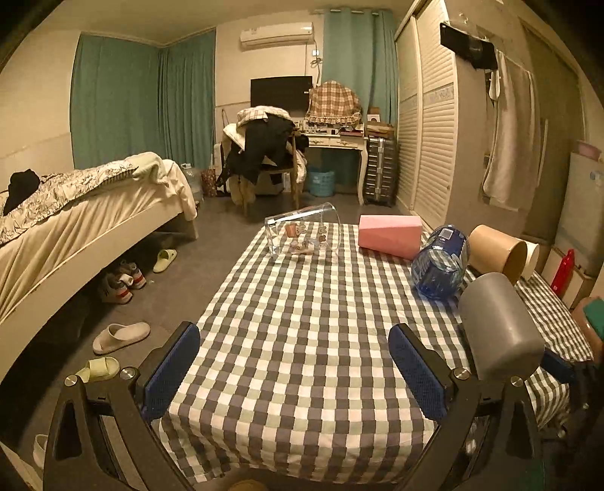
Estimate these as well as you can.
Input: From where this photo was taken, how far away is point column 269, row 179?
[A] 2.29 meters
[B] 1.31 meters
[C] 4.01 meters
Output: [A]
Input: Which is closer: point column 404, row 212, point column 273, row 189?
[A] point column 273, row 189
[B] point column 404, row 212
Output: [B]
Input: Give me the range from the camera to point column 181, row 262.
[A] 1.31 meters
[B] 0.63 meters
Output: [A]
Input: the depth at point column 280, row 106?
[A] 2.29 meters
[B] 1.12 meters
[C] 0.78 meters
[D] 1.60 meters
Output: [A]
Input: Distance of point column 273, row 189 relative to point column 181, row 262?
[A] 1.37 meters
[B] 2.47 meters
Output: [A]
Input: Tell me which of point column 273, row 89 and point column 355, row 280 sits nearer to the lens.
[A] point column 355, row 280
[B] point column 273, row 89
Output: [A]
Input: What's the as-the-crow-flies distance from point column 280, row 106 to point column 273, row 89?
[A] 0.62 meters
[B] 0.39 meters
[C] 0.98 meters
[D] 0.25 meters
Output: [D]
